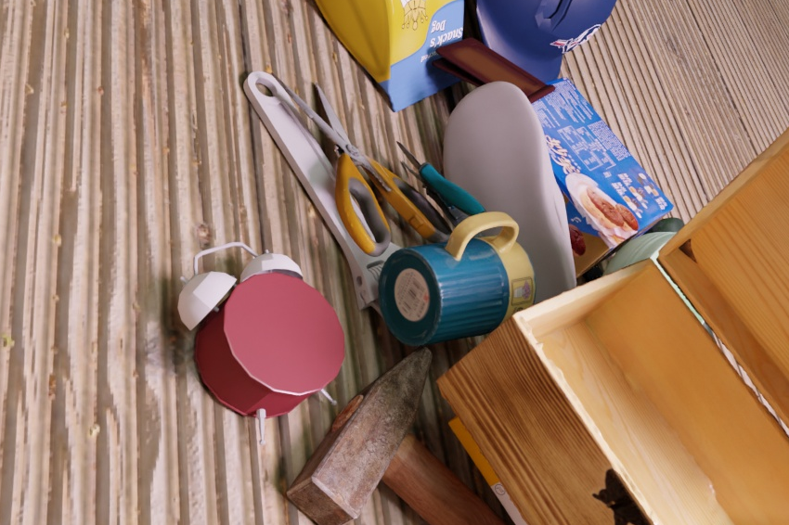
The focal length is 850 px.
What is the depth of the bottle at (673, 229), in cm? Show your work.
Opposite edges: (679, 217), (715, 342)
Real span parallel to the image plane ~ 15.8 cm
Apparent span = sqrt((715 - 679)**2 + (342 - 217)**2) = 130 px
Depth = focal length * real span / apparent span = 850 * 15.8 / 130 = 103.3 cm
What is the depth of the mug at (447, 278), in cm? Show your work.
Opposite edges: (383, 319), (526, 252)
Real span parallel to the image plane ~ 12.8 cm
Apparent span = sqrt((526 - 383)**2 + (319 - 252)**2) = 158 px
Depth = focal length * real span / apparent span = 850 * 12.8 / 158 = 68.9 cm
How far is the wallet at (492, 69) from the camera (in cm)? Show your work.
Opposite edges: (441, 46), (545, 95)
Real span parallel to the image plane ~ 12.5 cm
Apparent span = sqrt((545 - 441)**2 + (95 - 46)**2) = 115 px
Depth = focal length * real span / apparent span = 850 * 12.5 / 115 = 92.4 cm
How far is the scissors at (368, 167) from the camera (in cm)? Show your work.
Opposite edges: (281, 82), (435, 242)
Real span parallel to the image plane ~ 19.8 cm
Apparent span = sqrt((435 - 281)**2 + (242 - 82)**2) = 222 px
Depth = focal length * real span / apparent span = 850 * 19.8 / 222 = 75.8 cm
